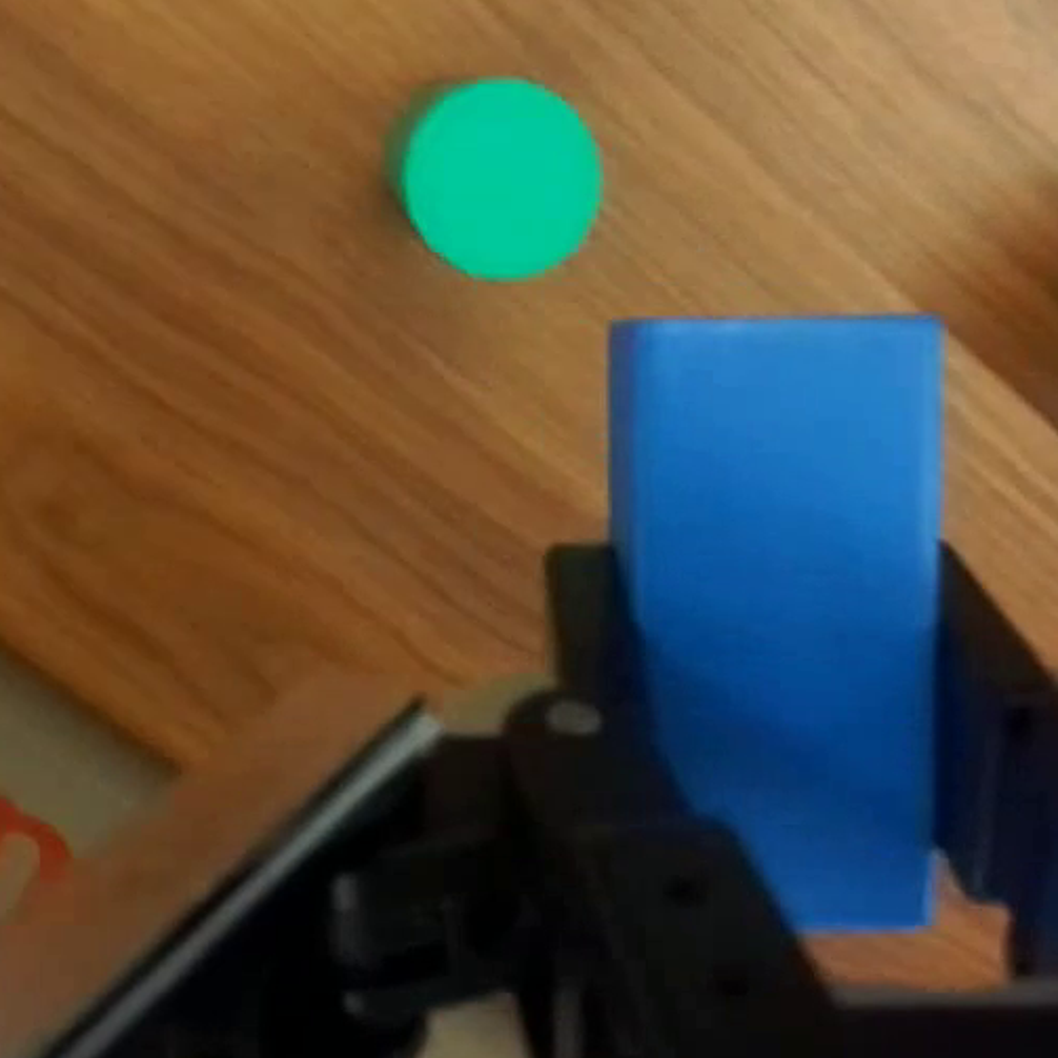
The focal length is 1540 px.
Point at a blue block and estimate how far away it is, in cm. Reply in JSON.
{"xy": [777, 411], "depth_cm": 15.1}
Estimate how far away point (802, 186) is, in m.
0.31
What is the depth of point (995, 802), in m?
0.14
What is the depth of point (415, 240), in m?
0.30
